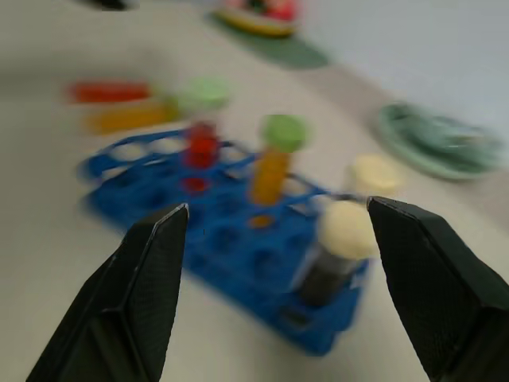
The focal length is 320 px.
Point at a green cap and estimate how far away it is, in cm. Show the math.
Position in the image: (285, 131)
Edge pixels: (262, 133), (307, 133)
Apparent size = 307 - 262 = 45 px
True size ≈ 3.1 cm
Depth = focal length * true size / apparent size = 320 * 3.1 / 45 = 22.0 cm
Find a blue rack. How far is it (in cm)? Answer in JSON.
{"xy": [250, 264], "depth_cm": 22.4}
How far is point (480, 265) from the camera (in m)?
0.063
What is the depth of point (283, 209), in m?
0.272
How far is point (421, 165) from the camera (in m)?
0.442
